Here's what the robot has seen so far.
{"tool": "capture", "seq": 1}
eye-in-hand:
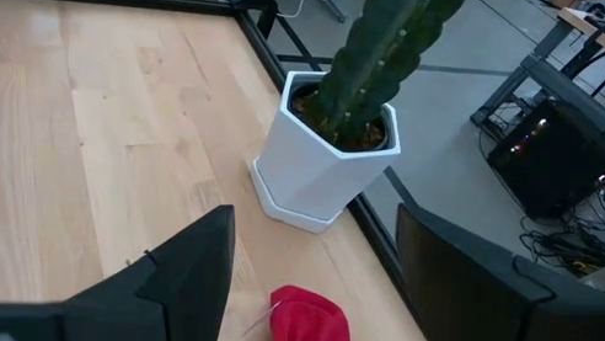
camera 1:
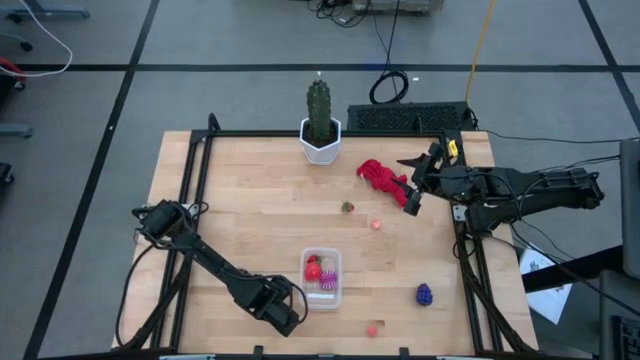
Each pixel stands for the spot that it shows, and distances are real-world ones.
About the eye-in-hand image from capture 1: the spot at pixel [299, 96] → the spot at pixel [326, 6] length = 10.3 ft.
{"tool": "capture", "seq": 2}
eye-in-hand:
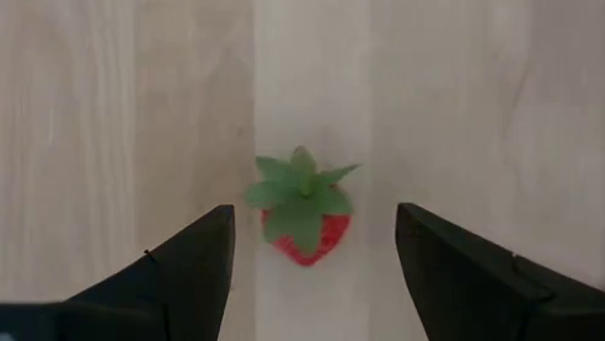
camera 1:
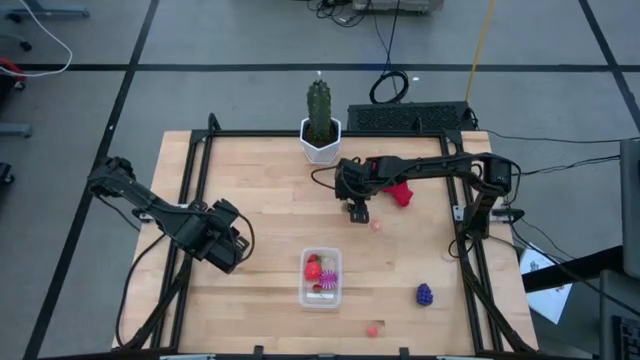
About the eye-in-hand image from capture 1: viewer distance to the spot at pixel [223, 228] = 0.3 ft.
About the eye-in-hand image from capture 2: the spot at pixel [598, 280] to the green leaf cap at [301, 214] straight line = 0.4 ft.
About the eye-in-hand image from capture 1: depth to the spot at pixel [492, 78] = 11.6 ft.
